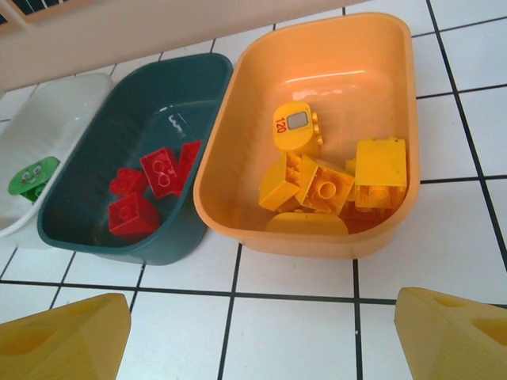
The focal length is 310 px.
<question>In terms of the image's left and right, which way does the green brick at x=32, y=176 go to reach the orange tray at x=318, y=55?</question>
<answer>right</answer>
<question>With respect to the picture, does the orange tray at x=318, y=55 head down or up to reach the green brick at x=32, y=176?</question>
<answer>down</answer>
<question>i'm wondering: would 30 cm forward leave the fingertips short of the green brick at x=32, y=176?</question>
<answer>no</answer>
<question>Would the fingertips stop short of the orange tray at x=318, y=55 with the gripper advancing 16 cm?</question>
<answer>yes</answer>
